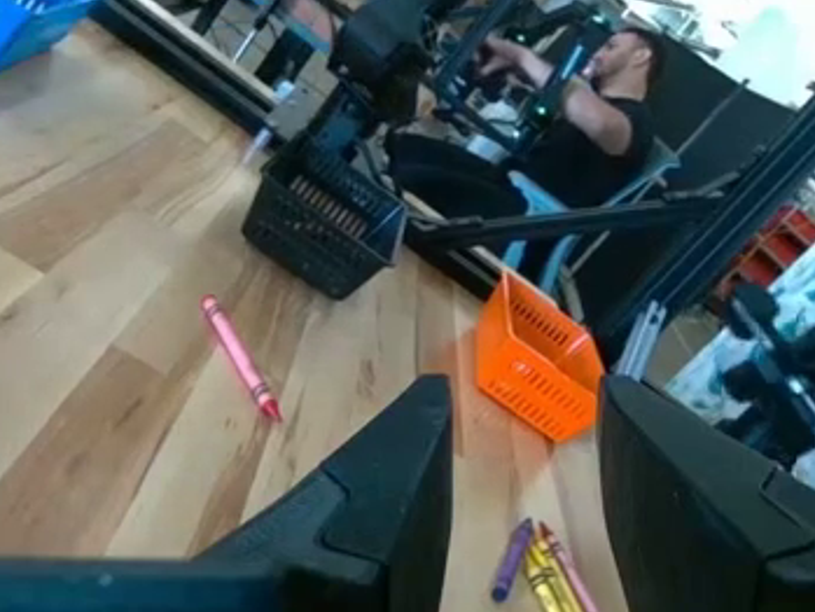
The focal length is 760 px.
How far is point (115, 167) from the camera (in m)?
0.498
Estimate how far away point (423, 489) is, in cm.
7.1
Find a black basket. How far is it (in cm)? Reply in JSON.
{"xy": [349, 241], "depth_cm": 53.1}
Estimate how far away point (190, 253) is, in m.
0.477
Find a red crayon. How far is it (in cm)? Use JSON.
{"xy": [213, 311], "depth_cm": 43.8}
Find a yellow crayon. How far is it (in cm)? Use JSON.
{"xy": [535, 575], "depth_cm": 45.4}
